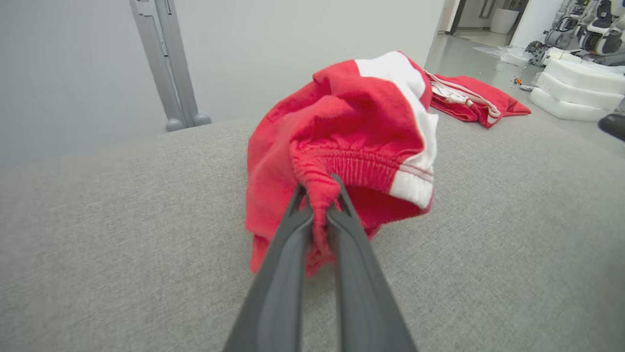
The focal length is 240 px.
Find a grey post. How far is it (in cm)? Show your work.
Pixel: (168, 63)
Edges: (150, 67), (185, 57)
Apparent size = √((185 − 150)² + (67 − 57)²) = 36 px
Actual size ≈ 7.8 cm
Depth = focal length × actual size ÷ apparent size = 240 × 7.8 ÷ 36 = 52.0 cm
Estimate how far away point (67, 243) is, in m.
0.166
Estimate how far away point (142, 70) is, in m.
0.500
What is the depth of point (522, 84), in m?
1.903
